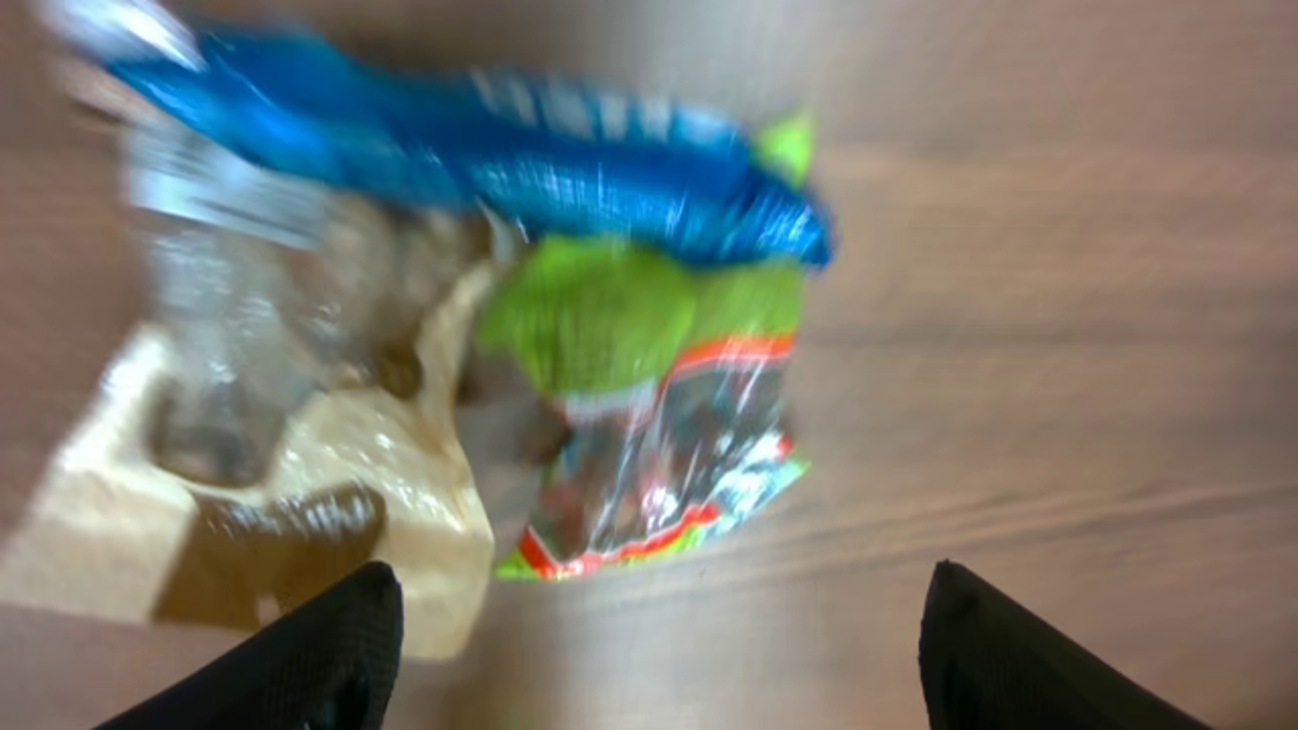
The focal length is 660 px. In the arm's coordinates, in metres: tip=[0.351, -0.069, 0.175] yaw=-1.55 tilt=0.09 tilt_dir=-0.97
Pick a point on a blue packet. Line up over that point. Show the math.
Blue packet: at (589, 161)
Going straight down, the gripper lands at: (618, 305)
Gap right in the image ≈ -0.009 m
Gap up in the image ≈ 0.047 m
Image right, in the arm's axes = (cos(yaw), sin(yaw)) = (cos(-1.55), sin(-1.55)) = (0.021, -1.000)
Image up, in the arm's axes = (-sin(yaw), cos(yaw)) = (1.000, 0.021)
Move = gap right × image right + gap up × image up = -0.009 × (0.021, -1.000) + 0.047 × (1.000, 0.021) = (0.047, 0.010) m
New position = tip + move = (0.351, -0.069) + (0.047, 0.010) = (0.398, -0.059) m
Length of the move = √(0.047² + 0.010²) = 0.048 m
Lined up already (within 0.02 m)? 0.048 ≥ 0.02, so no
